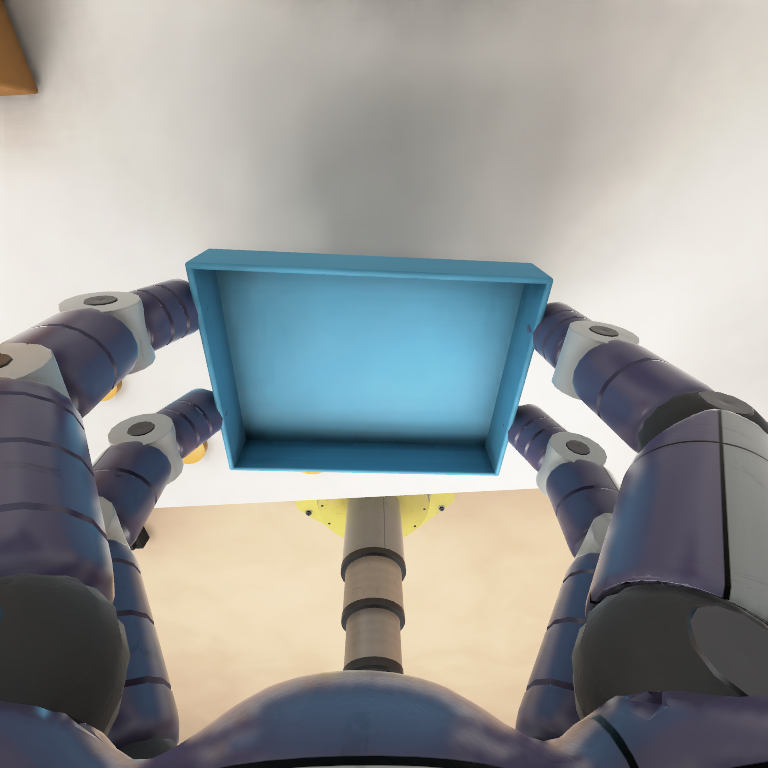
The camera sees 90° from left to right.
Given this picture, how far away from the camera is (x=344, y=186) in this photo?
9.57 inches

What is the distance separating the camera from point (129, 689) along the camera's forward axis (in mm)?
89

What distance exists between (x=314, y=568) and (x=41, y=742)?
1752 millimetres

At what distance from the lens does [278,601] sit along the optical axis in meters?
1.717

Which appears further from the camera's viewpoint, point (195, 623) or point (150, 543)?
point (195, 623)

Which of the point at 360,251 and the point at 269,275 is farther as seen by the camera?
the point at 360,251

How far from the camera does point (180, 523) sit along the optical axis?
4.773 feet

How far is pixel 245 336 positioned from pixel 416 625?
79.86 inches

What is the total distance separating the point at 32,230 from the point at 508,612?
6.909 ft

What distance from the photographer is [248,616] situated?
1771mm

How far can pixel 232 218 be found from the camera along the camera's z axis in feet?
0.824

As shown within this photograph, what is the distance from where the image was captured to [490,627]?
1.860 meters

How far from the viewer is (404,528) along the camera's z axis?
1259 mm

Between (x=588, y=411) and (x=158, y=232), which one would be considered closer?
(x=158, y=232)

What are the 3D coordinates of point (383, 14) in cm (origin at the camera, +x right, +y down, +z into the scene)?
(0.0, -19.6, 20.3)

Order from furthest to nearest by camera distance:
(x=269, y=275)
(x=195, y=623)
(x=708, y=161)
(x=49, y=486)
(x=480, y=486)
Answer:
(x=195, y=623), (x=480, y=486), (x=708, y=161), (x=269, y=275), (x=49, y=486)

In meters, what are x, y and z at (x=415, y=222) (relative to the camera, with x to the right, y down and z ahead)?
(0.021, -0.107, 0.255)

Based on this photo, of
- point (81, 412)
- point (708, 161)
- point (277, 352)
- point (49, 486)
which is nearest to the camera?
point (49, 486)

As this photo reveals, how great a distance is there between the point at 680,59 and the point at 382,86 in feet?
0.551

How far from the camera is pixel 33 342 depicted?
0.108 m

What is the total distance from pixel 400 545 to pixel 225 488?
0.774m

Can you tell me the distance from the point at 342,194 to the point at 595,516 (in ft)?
0.741

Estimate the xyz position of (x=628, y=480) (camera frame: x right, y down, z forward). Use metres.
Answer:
(0.057, 0.023, 0.090)
